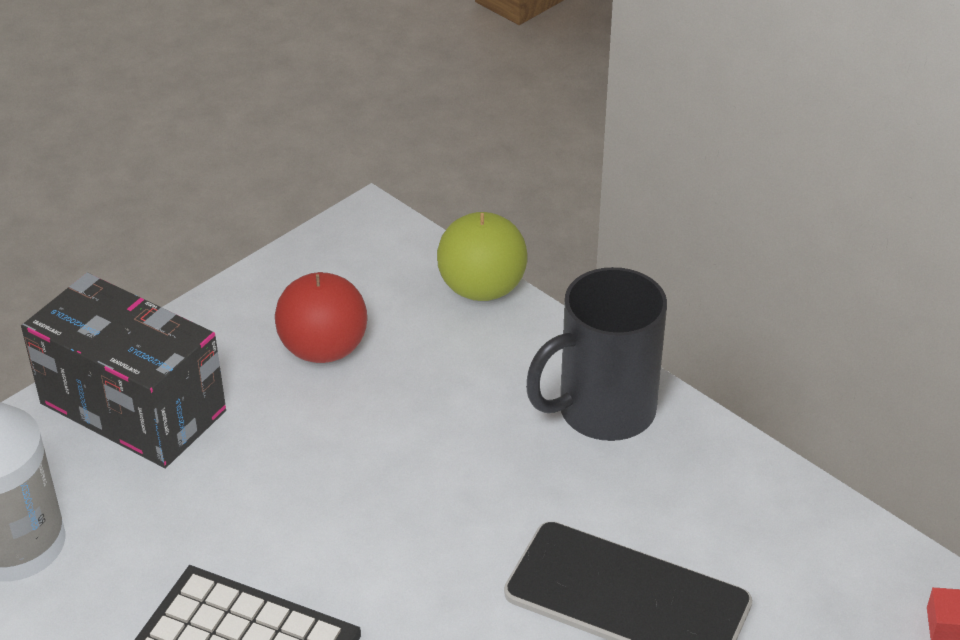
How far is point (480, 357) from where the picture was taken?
4.288 feet

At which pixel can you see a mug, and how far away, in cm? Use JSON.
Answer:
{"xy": [604, 361], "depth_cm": 118.8}

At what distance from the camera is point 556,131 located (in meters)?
3.09

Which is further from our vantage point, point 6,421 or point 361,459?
point 361,459

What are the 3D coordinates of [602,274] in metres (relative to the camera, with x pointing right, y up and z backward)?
(0.089, 0.033, -1.223)

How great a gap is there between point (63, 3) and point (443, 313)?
231.3 centimetres

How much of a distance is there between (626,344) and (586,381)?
0.05 meters

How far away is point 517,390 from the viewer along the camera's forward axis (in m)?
1.28

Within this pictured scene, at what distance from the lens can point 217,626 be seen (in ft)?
3.60

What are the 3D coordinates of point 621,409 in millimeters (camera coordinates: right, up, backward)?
(103, -65, -1219)

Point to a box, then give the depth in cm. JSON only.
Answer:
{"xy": [125, 368], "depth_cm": 118.0}

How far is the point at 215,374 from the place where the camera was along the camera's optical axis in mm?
1230

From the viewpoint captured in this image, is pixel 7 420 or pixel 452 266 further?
pixel 452 266

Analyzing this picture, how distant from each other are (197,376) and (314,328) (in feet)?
0.33

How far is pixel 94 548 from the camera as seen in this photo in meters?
1.17

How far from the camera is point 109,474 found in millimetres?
1216

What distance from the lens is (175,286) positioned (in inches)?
108.98

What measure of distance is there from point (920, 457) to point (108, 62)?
6.843ft

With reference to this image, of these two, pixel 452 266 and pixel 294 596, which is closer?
pixel 294 596
